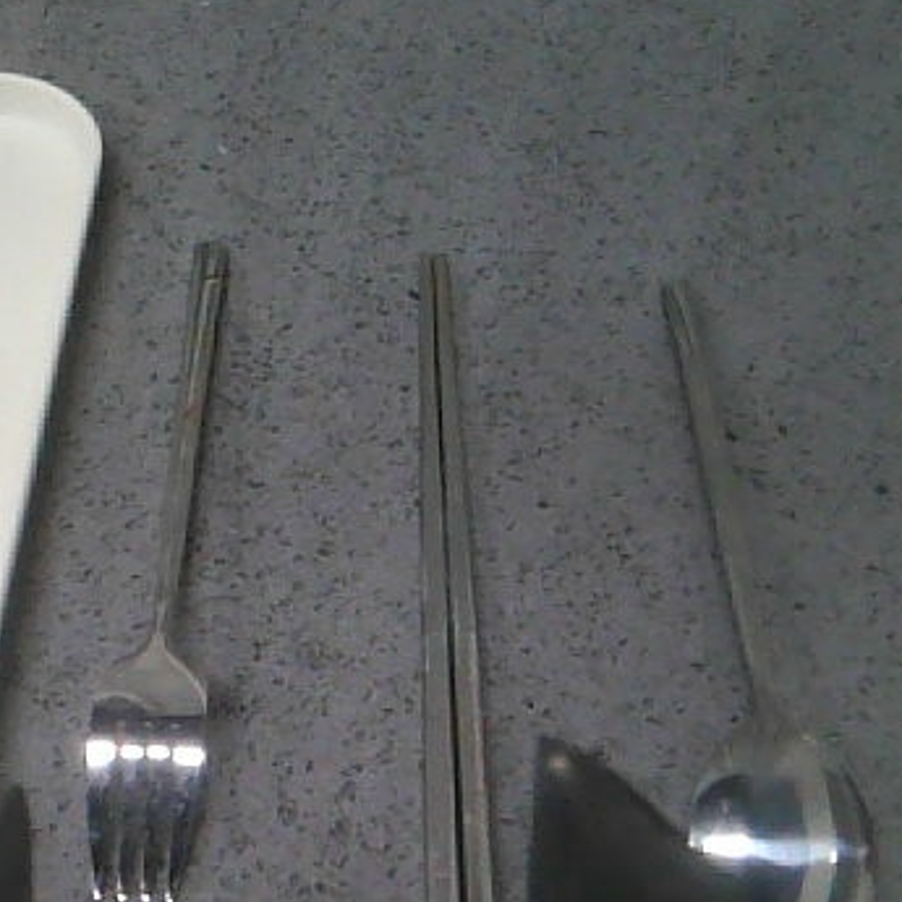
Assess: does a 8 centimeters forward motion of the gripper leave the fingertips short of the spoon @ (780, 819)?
Yes.
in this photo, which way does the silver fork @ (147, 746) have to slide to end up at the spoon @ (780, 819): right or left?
Right.
